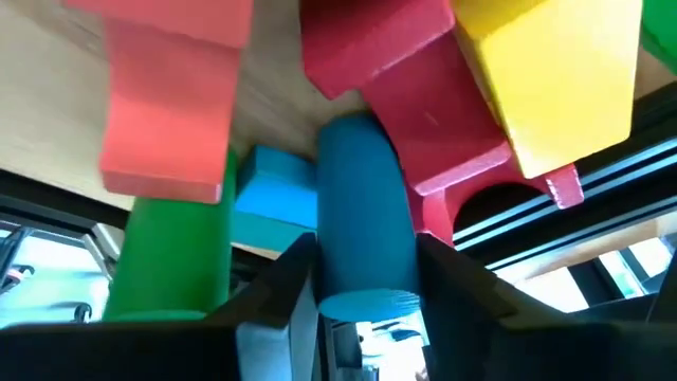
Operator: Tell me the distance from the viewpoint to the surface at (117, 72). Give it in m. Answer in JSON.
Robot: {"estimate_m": 0.077}
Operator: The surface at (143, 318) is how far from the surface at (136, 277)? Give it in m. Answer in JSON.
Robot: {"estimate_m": 0.010}
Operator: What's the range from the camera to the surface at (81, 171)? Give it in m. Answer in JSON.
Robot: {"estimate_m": 0.124}
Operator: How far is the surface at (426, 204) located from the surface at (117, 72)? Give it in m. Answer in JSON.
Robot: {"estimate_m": 0.105}
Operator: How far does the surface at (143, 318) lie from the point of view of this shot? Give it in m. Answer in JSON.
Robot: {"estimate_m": 0.078}
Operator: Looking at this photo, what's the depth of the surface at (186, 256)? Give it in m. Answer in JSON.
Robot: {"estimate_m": 0.087}
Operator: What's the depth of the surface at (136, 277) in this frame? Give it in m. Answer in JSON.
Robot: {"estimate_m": 0.082}
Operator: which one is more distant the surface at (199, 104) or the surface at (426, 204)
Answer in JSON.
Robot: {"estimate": "surface at (426, 204)"}
